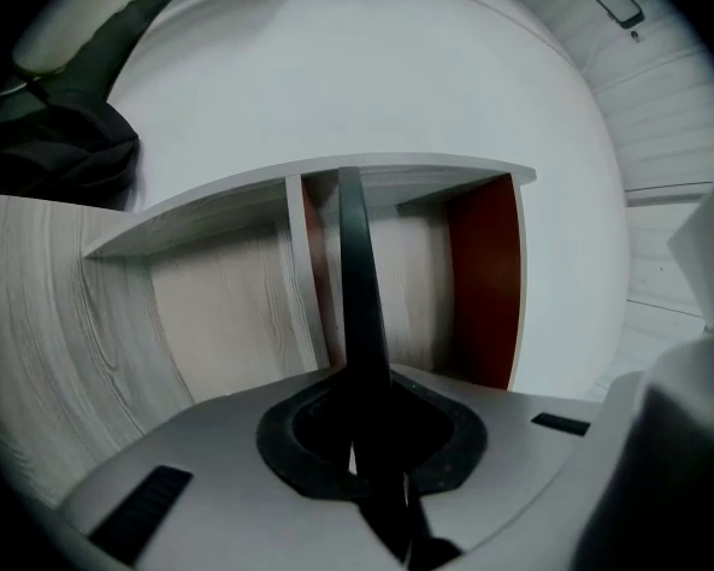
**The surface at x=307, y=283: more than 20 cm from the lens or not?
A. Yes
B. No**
B

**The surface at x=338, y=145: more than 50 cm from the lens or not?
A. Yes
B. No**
B

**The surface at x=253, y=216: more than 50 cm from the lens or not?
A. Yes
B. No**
B

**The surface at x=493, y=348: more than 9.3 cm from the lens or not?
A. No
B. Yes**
B

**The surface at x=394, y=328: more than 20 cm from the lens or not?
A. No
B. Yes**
B

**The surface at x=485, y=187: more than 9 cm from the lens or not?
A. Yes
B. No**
A

